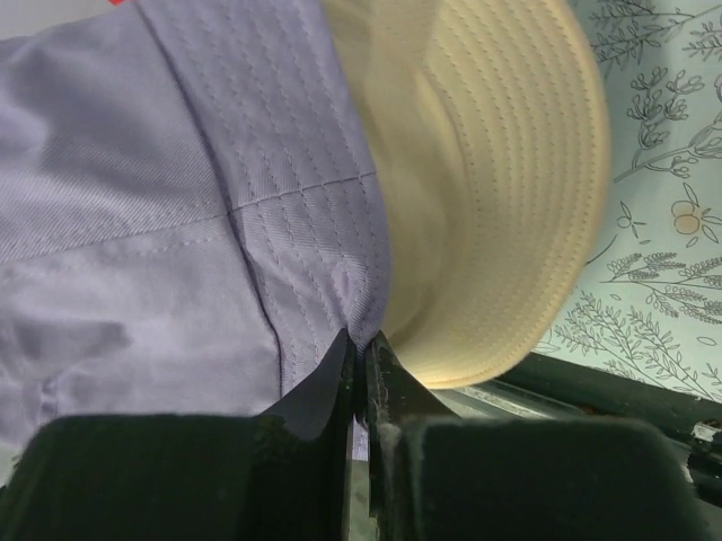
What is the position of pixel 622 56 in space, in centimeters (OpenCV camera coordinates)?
(13.2, -11.3, 22.5)

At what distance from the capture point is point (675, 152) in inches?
8.56

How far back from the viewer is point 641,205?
0.235 m

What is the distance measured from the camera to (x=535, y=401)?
32.0cm

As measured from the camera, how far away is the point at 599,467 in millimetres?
32

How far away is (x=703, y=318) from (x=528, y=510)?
0.255 meters

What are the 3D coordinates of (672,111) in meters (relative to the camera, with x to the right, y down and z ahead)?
(0.151, -0.081, 0.214)

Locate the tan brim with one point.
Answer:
(508, 192)

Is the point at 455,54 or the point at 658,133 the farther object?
the point at 658,133

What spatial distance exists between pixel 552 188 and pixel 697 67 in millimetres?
108

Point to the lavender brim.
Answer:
[306,203]

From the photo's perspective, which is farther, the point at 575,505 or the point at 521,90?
the point at 521,90

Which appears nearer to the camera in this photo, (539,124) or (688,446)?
(539,124)

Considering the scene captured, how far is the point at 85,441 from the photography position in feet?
0.109

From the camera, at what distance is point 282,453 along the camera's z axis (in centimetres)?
3.5

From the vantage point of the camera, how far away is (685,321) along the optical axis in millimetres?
232

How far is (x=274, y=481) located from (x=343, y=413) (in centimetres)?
4.4

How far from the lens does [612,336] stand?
264mm

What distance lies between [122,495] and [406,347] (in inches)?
6.36
